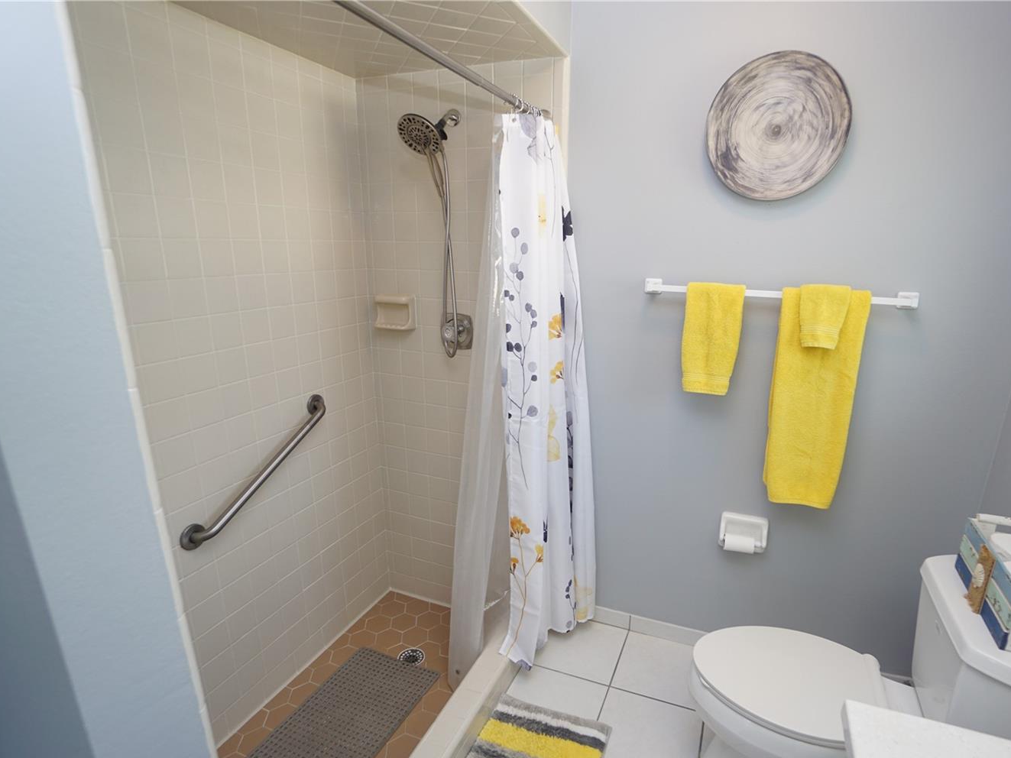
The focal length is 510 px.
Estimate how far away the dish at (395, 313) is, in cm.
207.5
